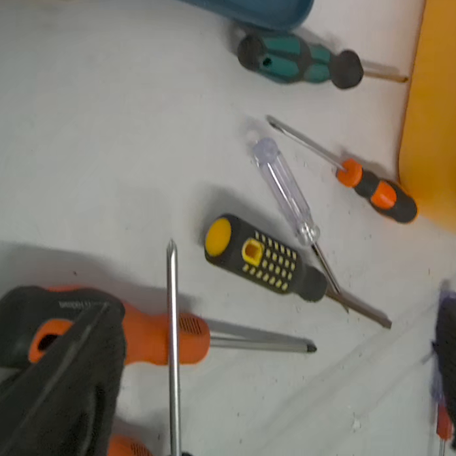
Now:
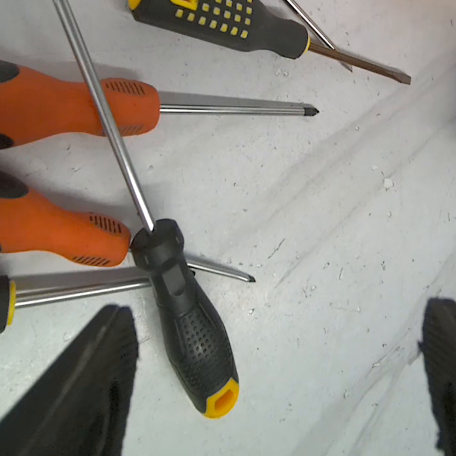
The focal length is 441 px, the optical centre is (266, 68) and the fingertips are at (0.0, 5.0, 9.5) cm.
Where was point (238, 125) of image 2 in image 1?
[254, 357]
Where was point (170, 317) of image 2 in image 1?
out of view
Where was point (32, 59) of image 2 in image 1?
[122, 283]
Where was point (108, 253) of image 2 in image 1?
out of view
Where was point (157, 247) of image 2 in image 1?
out of view
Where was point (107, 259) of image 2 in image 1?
out of view
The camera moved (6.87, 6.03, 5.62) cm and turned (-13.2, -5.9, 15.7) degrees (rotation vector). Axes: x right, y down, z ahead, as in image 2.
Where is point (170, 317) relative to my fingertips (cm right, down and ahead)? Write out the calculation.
Same point in image 1: out of view, so can't triangulate
Depth: about 18.2 cm
Right of the camera: about -4.0 cm
Down from the camera: about 9.6 cm
From the fingertips = (right, down, depth) - fingertips = (-4.0, 9.6, 18.2) - (0.0, 5.0, 9.5) = (-4.0, 4.6, 8.7) cm
Would closing now pinch that exact spot? no
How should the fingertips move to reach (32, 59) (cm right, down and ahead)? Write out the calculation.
Same point in image 1: (122, 283)
Lens distortion: small
Without the rotation = (122, 283) rotated by (13.2, 5.9, -15.7) degrees = (224, 187)
Disparity in x = 224 - 32 = 192 px
Pixels from centre = 224 - 266 = -42 px
Depth = (focal length * move right - pixels from centre * move ahead) / disparity = (441 * 6.87 - (-42) * 5.62) / 192 = (3029.67 - (-236.04)) / 192 = 3265.71 / 192 = 17.0 cm
Right of the camera = (x - centre x) * depth / focal length = (32 - 266) * 17.0 / 441 = -9.0 cm
Down from the camera = (y - centre y) * depth / focal length = (59 - 68) * 17.0 / 441 = -0.3 cm
From the fingertips = (right, down, depth) - fingertips = (-9.0, -0.3, 17.0) - (0.0, 5.0, 9.5) = (-9.0, -5.3, 7.5) cm
Would closing now pinch that exact spot? no
